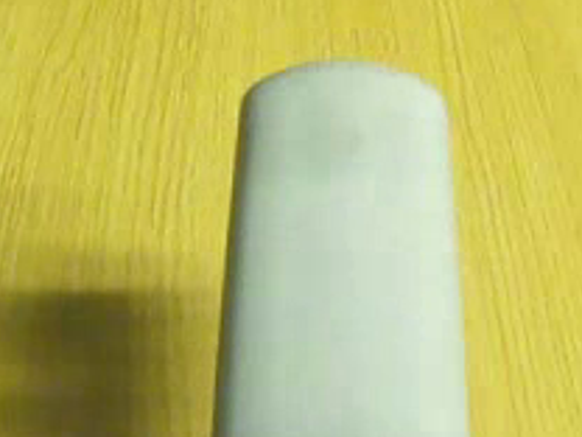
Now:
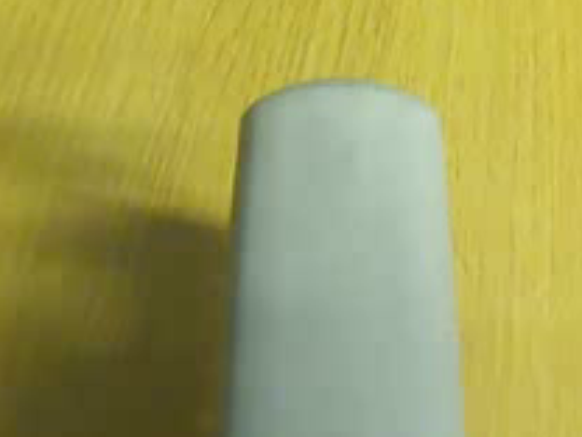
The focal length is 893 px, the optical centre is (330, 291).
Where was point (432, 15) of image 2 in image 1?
[242, 40]
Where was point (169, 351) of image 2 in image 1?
[45, 354]
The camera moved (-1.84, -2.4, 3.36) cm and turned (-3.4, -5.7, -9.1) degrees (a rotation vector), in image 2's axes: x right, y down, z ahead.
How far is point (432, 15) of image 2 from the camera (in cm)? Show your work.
In image 1: (242, 40)
Lens distortion: too large to triangulate
Estimated depth: about 31.6 cm
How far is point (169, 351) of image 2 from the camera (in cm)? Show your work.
In image 1: (45, 354)
Lens distortion: too large to triangulate
Estimated depth: about 23.4 cm
